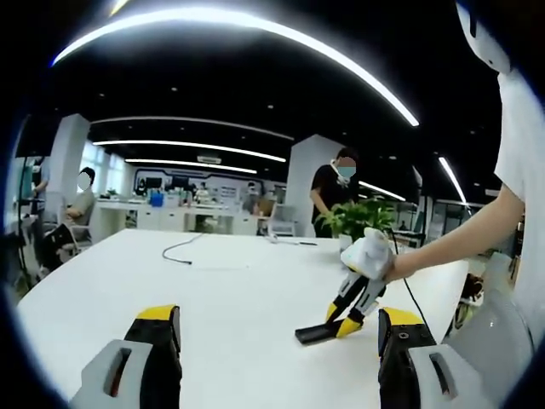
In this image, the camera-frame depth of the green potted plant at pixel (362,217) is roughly 29 inches.
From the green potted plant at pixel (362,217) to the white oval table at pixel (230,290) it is 23 inches.
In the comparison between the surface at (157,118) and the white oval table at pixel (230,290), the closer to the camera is the white oval table at pixel (230,290).
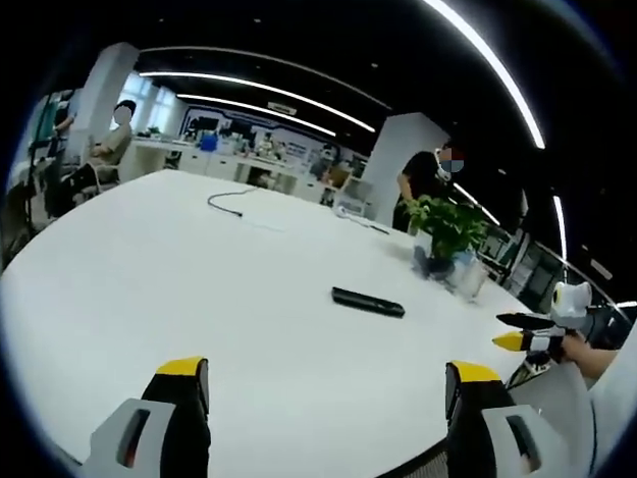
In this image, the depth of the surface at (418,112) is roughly 108 inches.
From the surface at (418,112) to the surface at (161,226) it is 143 inches.
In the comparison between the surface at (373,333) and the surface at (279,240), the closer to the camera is the surface at (373,333).
